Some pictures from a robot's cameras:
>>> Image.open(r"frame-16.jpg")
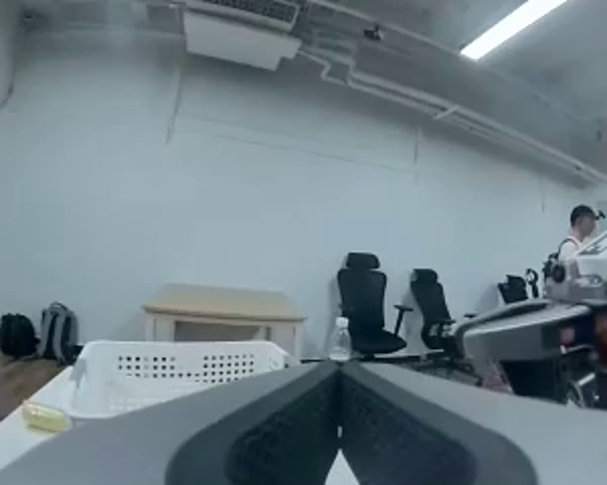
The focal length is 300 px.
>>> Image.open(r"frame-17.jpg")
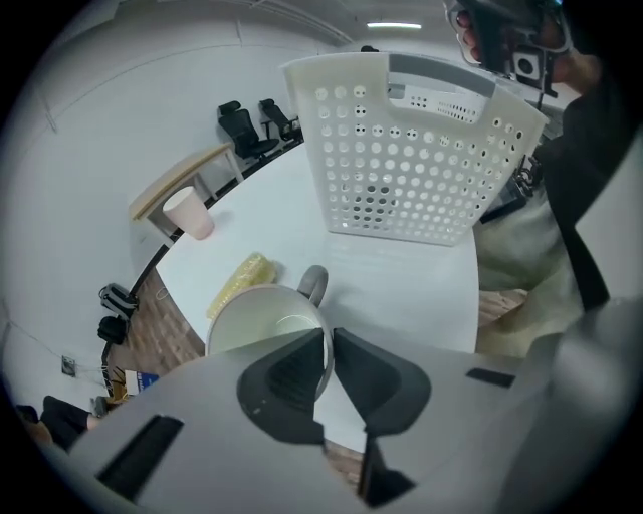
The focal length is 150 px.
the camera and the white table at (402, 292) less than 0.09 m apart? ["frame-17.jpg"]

No

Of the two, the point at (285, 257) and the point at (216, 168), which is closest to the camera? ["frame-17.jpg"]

the point at (285, 257)

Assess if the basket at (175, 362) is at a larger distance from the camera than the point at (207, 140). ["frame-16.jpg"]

No

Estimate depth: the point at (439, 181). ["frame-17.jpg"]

It's roughly 0.14 m from the lens.

